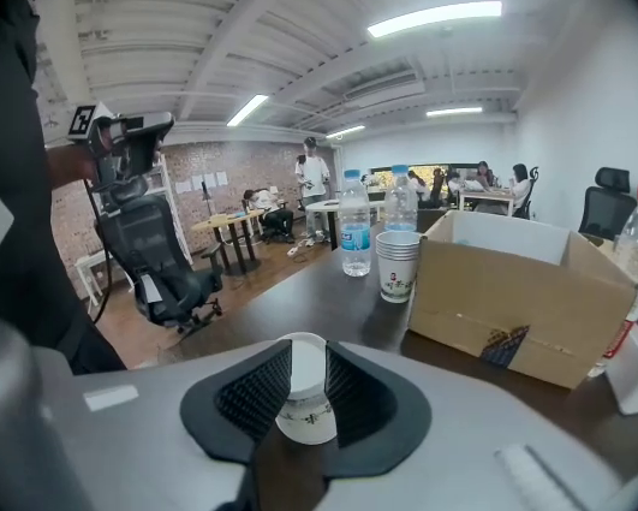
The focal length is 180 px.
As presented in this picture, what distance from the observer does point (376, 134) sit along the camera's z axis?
14.030 ft

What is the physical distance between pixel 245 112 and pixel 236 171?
1.551m

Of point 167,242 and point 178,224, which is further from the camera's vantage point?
point 178,224

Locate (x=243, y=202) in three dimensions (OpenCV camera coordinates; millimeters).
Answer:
(-949, -669, 2124)

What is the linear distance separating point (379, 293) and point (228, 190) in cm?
415.2

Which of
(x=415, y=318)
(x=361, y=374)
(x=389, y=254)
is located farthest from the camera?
(x=389, y=254)

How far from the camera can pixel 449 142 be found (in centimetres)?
339.4

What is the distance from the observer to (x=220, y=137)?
311.6 cm

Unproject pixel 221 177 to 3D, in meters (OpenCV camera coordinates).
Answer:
(-2.070, -1.679, 3.407)

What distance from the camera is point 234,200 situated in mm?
3725

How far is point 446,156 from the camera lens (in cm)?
359.2

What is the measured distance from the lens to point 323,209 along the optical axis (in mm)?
1675

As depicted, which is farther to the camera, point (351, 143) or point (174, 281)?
point (351, 143)

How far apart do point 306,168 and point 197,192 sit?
231.0cm

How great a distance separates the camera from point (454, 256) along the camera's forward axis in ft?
0.520

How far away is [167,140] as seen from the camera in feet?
7.852

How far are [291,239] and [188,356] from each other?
3.278 metres

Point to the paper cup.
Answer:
(308, 413)
